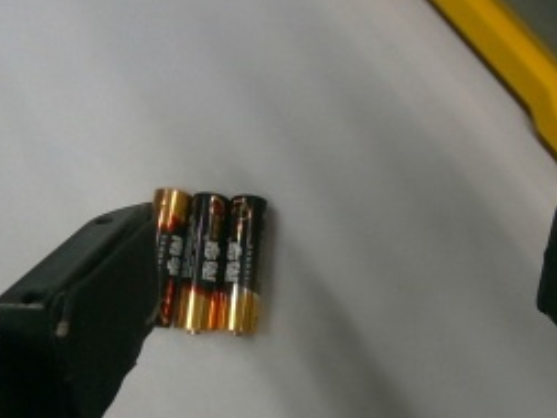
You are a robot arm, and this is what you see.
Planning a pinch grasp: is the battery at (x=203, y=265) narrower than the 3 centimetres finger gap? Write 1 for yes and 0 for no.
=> 1
